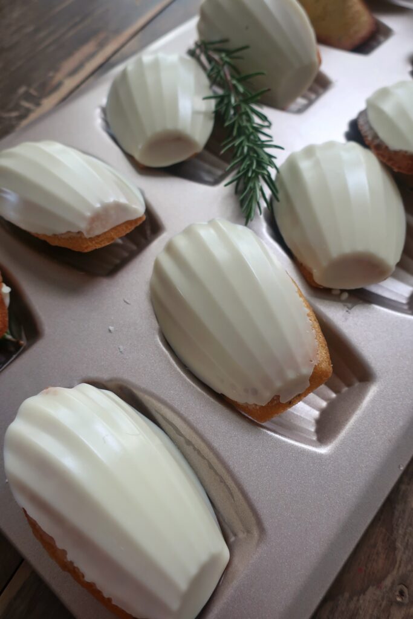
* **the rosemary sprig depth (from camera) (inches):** 10.0
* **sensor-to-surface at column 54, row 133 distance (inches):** 10.5
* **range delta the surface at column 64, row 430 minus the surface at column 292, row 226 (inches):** -2.2
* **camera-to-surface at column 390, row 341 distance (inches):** 9.0
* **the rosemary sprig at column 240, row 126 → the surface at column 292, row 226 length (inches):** 1.9
